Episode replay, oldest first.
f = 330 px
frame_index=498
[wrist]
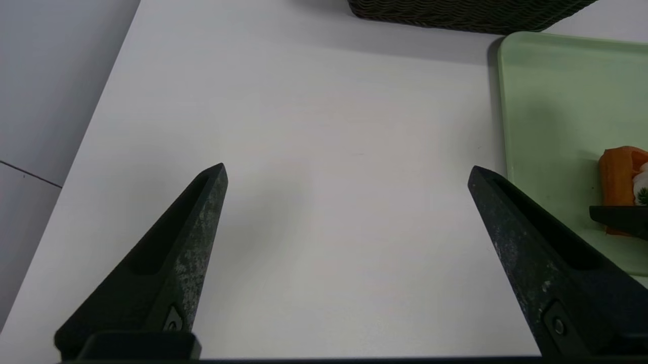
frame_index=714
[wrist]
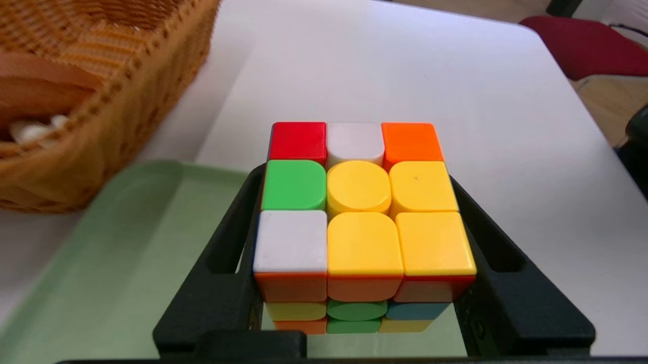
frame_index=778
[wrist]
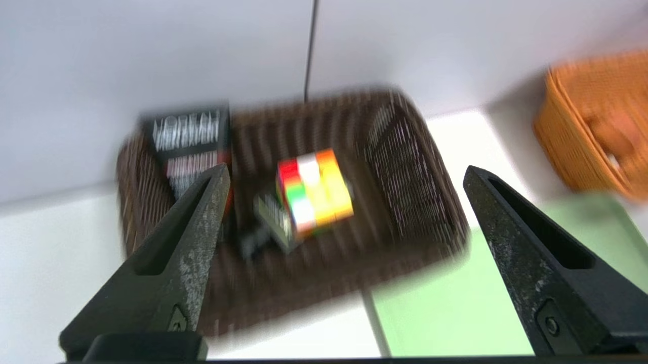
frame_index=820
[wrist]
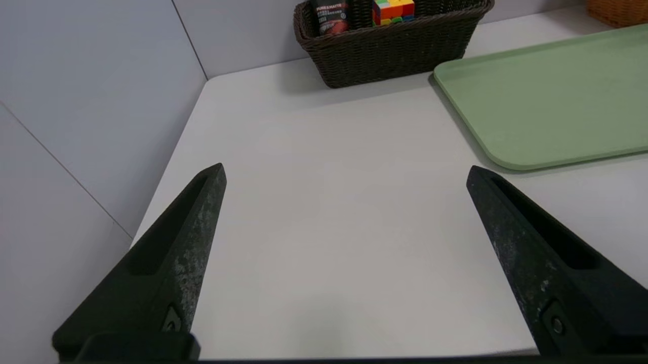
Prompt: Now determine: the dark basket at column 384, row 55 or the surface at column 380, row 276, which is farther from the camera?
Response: the dark basket at column 384, row 55

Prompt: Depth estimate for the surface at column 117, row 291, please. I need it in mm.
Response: around 68 mm

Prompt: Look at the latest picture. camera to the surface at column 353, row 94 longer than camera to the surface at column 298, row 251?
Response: yes

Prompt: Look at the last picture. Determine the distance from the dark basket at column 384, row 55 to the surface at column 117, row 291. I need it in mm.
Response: around 515 mm

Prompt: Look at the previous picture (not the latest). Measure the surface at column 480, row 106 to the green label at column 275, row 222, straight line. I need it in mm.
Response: around 363 mm

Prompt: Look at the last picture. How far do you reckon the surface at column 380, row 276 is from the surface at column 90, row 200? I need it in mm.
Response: around 339 mm

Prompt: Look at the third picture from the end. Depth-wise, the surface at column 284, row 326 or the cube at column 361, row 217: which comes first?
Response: the cube at column 361, row 217

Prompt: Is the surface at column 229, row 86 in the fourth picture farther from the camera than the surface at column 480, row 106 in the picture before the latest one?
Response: yes

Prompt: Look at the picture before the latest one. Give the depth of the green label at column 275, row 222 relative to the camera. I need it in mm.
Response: around 339 mm

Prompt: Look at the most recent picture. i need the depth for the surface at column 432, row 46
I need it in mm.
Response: around 505 mm

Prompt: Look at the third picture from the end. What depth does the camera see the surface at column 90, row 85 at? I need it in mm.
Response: around 231 mm

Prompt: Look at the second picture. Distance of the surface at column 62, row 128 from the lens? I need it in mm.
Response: around 151 mm

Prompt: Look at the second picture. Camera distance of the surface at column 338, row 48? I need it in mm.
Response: around 397 mm

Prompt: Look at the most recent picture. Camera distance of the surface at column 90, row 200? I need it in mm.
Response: around 375 mm

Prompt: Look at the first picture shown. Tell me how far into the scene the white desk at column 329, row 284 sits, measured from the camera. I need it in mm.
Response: around 284 mm

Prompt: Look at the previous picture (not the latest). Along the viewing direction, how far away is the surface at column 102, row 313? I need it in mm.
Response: around 64 mm

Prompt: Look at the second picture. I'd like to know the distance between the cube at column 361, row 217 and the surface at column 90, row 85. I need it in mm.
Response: around 240 mm

